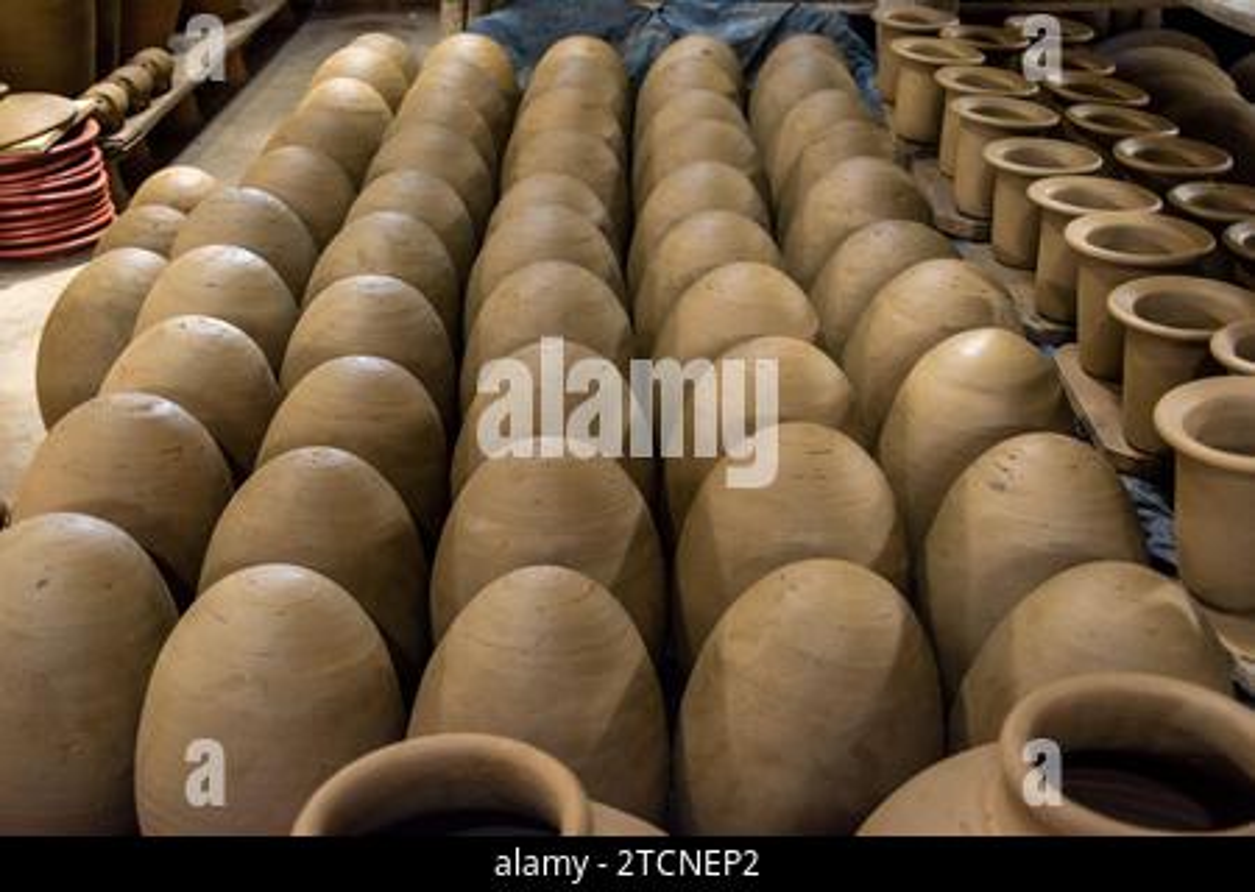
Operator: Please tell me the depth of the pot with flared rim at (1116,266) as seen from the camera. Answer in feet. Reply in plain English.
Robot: Measured from the camera, the pot with flared rim at (1116,266) is 7.4 feet away.
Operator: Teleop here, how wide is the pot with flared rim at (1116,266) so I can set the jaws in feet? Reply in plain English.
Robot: The width of the pot with flared rim at (1116,266) is 0.5 feet.
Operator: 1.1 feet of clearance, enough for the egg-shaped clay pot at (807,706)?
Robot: Yes
